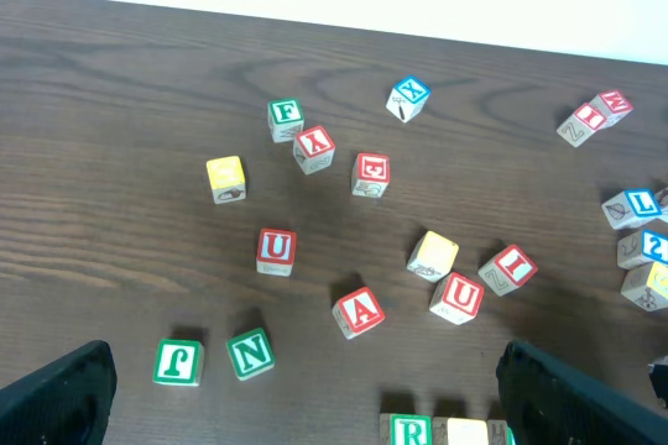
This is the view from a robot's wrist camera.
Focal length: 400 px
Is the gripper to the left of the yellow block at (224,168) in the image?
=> no
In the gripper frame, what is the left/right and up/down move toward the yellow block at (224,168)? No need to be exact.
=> 7 cm left, then 4 cm down
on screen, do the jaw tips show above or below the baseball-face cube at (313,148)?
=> below
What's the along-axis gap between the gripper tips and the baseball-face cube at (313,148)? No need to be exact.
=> 30 cm
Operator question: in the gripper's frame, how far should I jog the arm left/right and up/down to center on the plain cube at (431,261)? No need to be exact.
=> 11 cm right, then 11 cm down
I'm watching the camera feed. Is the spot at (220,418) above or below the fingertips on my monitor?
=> below
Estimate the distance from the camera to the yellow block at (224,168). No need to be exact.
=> 36 cm
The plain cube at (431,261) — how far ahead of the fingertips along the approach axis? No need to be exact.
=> 22 cm
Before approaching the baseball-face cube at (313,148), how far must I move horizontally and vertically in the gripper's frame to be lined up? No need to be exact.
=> 1 cm right, then 3 cm down
